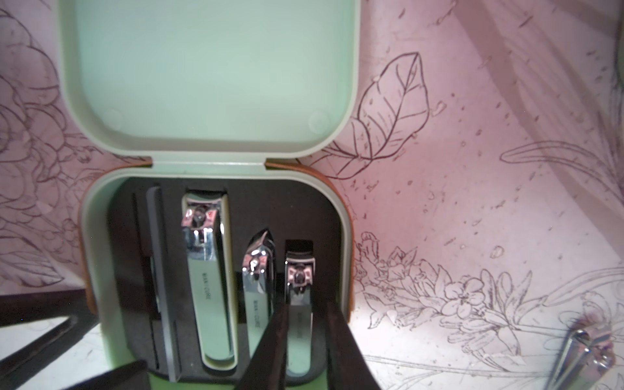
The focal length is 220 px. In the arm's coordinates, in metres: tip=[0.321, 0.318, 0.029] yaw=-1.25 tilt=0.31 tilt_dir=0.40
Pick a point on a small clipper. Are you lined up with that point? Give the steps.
Small clipper: pixel (298, 270)
Going straight down, the gripper lands at: (308, 315)
Offset right in the picture ≈ -0.004 m
Offset up in the picture ≈ 0.019 m
Picture right, in the arm's axes = (cos(yaw), sin(yaw)) = (cos(-1.25), sin(-1.25)) = (0.315, -0.949)
Picture up, in the arm's axes = (-sin(yaw), cos(yaw)) = (0.949, 0.315)
Move = offset right × picture right + offset up × picture up = -0.004 × (0.315, -0.949) + 0.019 × (0.949, 0.315) = (0.017, 0.010) m
Target = tip + move = (0.321, 0.318) + (0.017, 0.010) = (0.338, 0.328) m
Length of the move = √(0.017² + 0.010²) = 0.01972 m
Lined up (within 0.02 m)? 0.01972 < 0.02, so yes
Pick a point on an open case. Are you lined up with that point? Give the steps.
Open case: pixel (93, 242)
Going straight down, the gripper lands at: (308, 315)
Offset right in the picture ≈ -0.087 m
Offset up in the picture ≈ 0.031 m
Picture right, in the arm's axes = (cos(yaw), sin(yaw)) = (cos(-1.25), sin(-1.25)) = (0.315, -0.949)
Picture up, in the arm's axes = (-sin(yaw), cos(yaw)) = (0.949, 0.315)
Move = offset right × picture right + offset up × picture up = -0.087 × (0.315, -0.949) + 0.031 × (0.949, 0.315) = (0.002, 0.092) m
Target = tip + move = (0.321, 0.318) + (0.002, 0.092) = (0.323, 0.410) m
Length of the move = √(0.002² + 0.092²) = 0.092 m
Lined up (within 0.02 m)? 0.092 ≥ 0.02, so no
